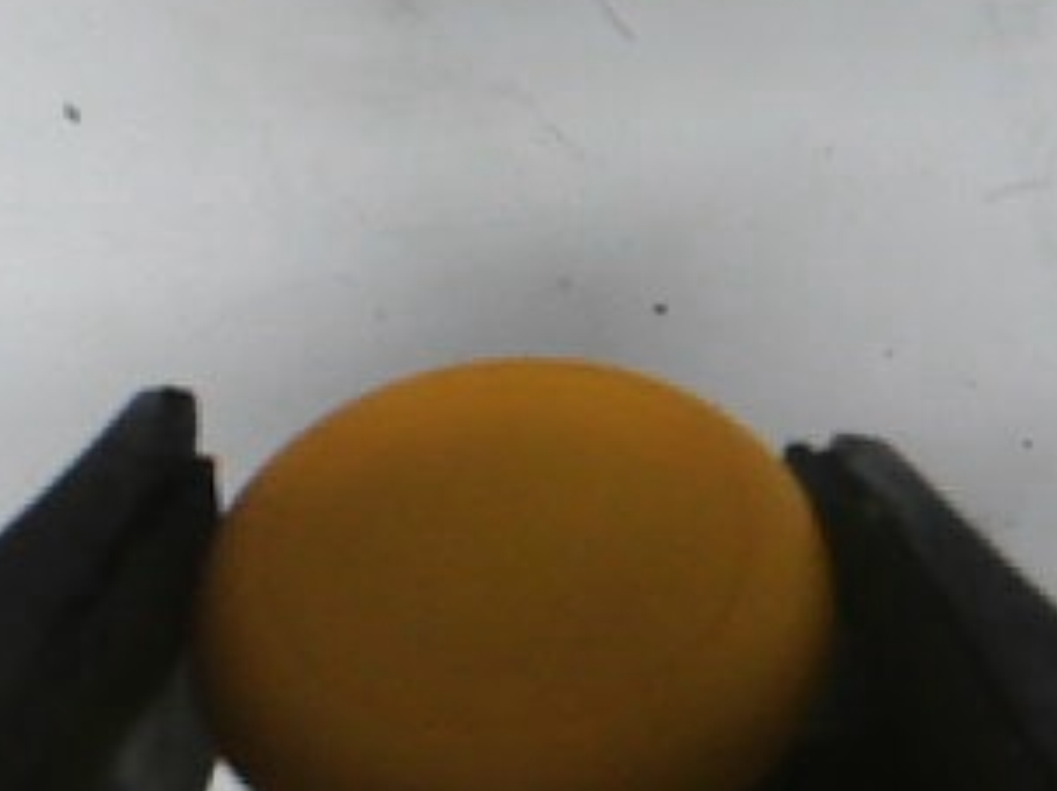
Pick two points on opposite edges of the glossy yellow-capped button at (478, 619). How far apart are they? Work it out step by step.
True span ≈ 3.7 cm
Opposite edges: (201, 619), (831, 619)
Span in pixels = 831 − 201 = 630 px
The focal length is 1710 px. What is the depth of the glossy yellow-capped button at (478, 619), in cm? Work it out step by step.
Distance = focal length × true span / span in pixels = 1710 × 3.7 / 630 = 10.0 cm
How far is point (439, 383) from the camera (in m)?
0.114
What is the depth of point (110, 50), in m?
0.243
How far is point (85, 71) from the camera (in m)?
0.243
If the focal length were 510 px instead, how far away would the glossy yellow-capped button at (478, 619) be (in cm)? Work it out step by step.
Distance = focal length × true span / span in pixels = 510 × 3.7 / 630 = 3.0 cm
